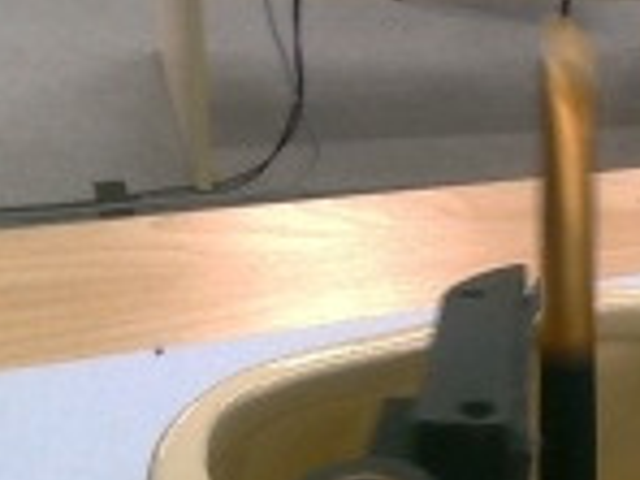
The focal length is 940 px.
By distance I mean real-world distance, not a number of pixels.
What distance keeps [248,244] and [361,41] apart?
6.312 feet

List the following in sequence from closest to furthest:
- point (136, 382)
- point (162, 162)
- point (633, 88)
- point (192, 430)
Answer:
point (192, 430)
point (136, 382)
point (162, 162)
point (633, 88)

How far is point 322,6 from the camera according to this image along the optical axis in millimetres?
2396

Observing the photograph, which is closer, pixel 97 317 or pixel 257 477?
pixel 257 477

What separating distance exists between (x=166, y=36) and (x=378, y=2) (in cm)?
78.2

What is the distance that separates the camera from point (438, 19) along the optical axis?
2.375 metres

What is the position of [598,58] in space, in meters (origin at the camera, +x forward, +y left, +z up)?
(2.243, -0.673, 0.444)

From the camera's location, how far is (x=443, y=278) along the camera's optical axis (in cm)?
35.7

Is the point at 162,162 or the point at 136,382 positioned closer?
the point at 136,382

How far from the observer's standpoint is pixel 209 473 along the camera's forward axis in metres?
0.106

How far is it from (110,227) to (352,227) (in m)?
0.090

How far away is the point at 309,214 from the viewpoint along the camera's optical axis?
392 millimetres

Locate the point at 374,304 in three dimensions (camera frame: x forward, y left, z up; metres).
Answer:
(0.344, -0.020, -0.024)

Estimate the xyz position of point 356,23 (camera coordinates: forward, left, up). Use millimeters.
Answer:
(2312, -98, 505)

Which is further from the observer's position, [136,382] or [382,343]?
[136,382]

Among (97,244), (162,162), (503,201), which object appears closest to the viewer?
(97,244)

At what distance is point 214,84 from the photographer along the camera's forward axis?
2.006 m

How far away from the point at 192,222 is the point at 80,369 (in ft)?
0.367

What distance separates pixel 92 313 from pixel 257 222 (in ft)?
0.253

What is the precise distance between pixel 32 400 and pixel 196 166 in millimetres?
1440

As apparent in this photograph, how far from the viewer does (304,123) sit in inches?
74.93

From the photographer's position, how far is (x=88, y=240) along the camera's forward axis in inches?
14.70

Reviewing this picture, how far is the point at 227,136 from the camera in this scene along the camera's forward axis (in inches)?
72.48
